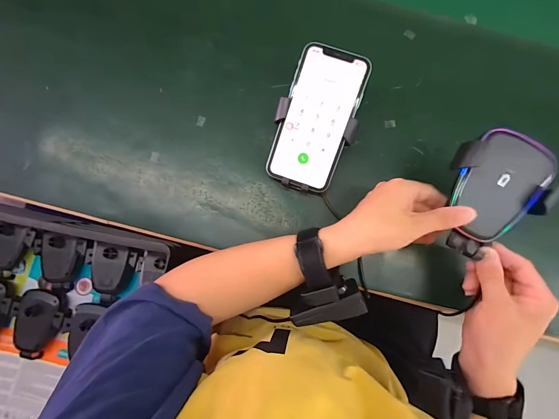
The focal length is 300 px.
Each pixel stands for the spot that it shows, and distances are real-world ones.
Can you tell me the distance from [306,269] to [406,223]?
0.326 feet

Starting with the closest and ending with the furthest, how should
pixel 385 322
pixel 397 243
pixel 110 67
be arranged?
pixel 397 243 < pixel 110 67 < pixel 385 322

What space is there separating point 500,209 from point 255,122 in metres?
0.28

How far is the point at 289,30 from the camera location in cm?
38.0

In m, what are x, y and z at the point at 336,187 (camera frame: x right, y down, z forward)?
(0.068, -0.026, 0.363)

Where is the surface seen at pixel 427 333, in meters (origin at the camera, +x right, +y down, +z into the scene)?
(0.248, 0.207, 0.506)

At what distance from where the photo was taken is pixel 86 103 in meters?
0.36

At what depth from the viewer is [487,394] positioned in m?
0.28

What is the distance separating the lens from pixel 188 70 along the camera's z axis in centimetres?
37.8

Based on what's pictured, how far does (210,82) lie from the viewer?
378 millimetres

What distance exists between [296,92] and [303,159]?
73 millimetres

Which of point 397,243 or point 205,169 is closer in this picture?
point 397,243

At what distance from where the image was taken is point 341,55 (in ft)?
1.06

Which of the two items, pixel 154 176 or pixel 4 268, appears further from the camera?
pixel 4 268

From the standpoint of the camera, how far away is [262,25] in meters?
0.38

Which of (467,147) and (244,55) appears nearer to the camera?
(467,147)

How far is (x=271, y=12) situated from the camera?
373 mm

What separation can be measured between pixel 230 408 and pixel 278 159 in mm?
241

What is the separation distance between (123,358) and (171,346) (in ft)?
0.11

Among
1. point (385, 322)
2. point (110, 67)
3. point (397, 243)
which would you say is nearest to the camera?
point (397, 243)

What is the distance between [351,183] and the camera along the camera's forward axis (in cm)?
36.5

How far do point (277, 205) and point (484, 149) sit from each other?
215 mm

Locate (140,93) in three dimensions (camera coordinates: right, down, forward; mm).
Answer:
(-169, -141, 369)
